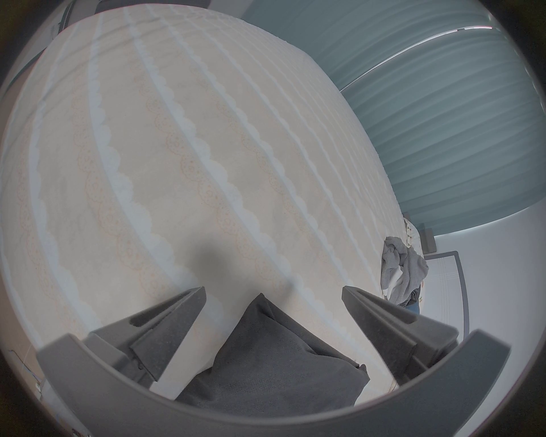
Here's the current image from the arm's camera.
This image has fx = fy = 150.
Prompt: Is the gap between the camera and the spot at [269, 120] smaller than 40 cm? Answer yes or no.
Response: yes

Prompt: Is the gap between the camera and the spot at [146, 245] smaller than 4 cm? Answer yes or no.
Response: no

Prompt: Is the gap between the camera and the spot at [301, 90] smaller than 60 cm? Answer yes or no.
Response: yes

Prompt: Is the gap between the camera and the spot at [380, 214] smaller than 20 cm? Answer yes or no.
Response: no

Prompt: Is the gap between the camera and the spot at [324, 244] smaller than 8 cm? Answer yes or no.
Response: no

